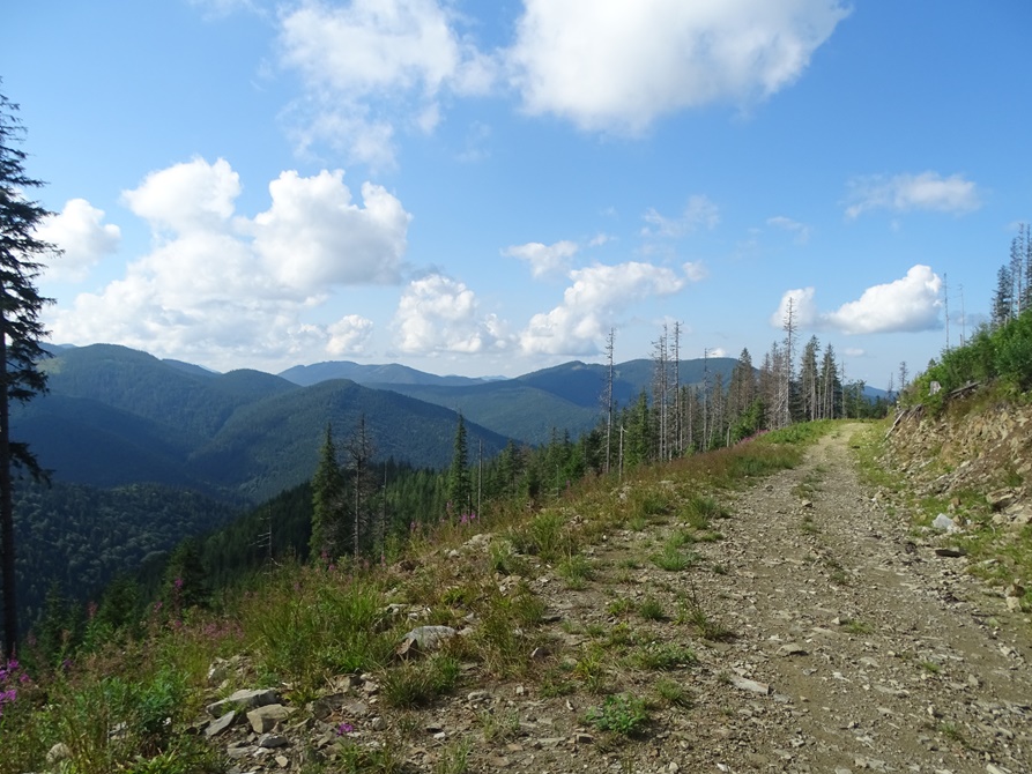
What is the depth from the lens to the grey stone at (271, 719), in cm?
448.8
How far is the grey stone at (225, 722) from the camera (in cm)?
447.3
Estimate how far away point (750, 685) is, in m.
5.102
